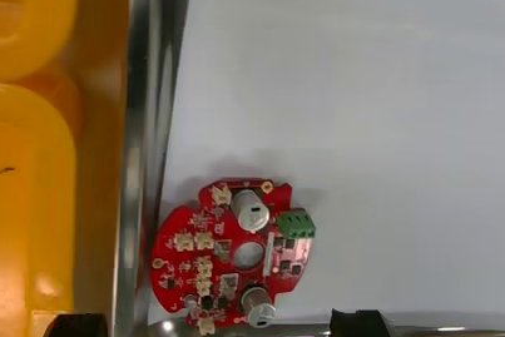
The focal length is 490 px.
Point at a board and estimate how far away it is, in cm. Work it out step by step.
Location: (236, 271)
Opposite edges: (187, 324), (273, 181)
Apparent size = √((273 - 187)² + (324 - 181)²) = 167 px
Real size ≈ 9.4 cm
Distance from the camera = focal length · real size / apparent size = 490 · 9.4 / 167 = 27.6 cm
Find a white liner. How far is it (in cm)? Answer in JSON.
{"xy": [372, 108], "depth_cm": 26.4}
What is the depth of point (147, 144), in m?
0.228
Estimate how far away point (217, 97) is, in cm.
24.7
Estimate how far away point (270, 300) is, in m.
0.274
